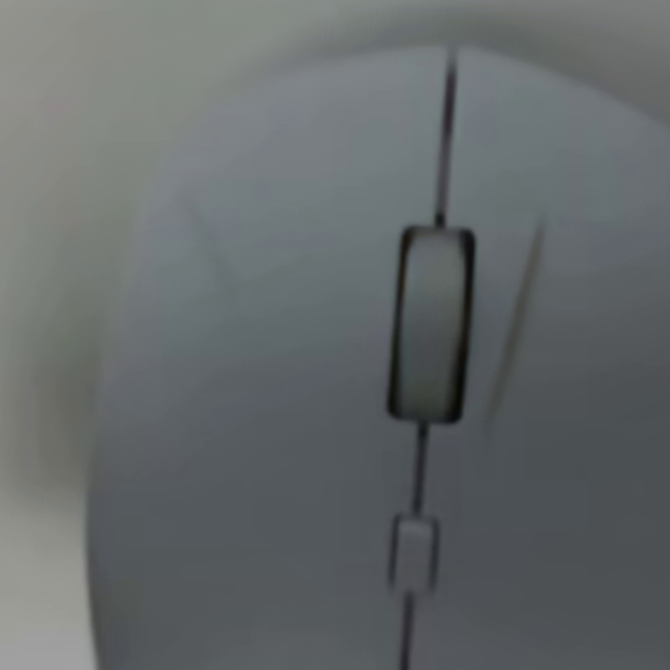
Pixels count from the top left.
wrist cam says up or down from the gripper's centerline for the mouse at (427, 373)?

Up

